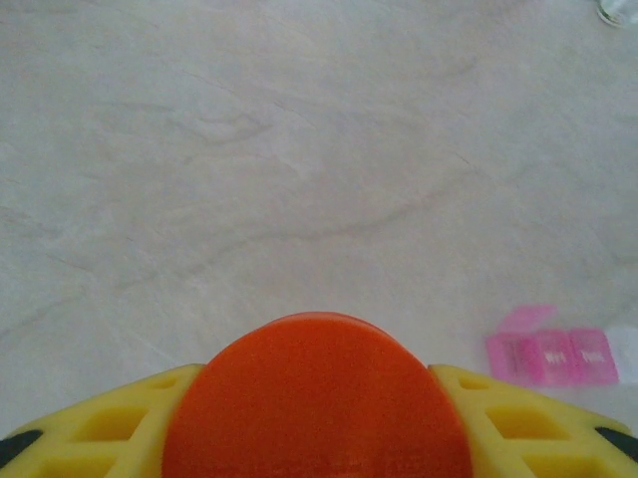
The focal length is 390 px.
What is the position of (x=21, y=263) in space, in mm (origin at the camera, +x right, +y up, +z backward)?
(-238, -19, -315)

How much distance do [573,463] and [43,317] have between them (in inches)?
13.68

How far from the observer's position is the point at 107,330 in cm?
29.8

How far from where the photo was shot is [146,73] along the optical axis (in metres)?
0.40

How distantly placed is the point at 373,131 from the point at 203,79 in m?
0.18

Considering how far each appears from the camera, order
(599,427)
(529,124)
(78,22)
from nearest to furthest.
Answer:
(599,427) < (529,124) < (78,22)

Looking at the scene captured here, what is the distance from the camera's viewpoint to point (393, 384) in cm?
7.1

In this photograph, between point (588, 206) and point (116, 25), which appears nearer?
point (588, 206)

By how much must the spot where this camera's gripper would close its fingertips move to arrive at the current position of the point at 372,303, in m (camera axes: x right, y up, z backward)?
(0.047, -0.016, -0.223)

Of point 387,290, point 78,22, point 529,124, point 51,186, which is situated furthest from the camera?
point 78,22

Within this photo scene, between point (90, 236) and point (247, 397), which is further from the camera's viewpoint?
point (90, 236)

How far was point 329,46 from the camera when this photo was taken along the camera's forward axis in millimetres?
424

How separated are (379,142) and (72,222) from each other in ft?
0.93

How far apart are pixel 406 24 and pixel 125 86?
0.31 m

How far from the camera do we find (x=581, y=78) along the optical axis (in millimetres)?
423

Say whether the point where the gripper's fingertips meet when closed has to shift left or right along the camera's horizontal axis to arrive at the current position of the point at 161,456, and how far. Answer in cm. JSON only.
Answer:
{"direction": "left", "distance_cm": 2.4}

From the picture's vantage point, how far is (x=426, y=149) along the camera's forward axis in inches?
14.83

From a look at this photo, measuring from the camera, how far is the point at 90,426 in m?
0.06

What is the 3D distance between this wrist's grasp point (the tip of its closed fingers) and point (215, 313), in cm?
22.9

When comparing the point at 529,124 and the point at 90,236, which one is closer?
the point at 90,236

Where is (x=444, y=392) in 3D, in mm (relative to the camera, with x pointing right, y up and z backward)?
(25, -29, -75)

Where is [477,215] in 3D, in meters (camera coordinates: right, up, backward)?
(0.147, 0.022, -0.351)

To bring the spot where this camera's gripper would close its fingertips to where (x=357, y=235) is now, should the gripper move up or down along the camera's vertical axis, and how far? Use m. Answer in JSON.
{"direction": "up", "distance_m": 0.039}

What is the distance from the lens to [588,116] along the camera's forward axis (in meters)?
0.40

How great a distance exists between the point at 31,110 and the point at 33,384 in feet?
0.85

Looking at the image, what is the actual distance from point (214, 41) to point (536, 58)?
1.168 feet

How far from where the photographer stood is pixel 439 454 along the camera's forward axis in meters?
0.07
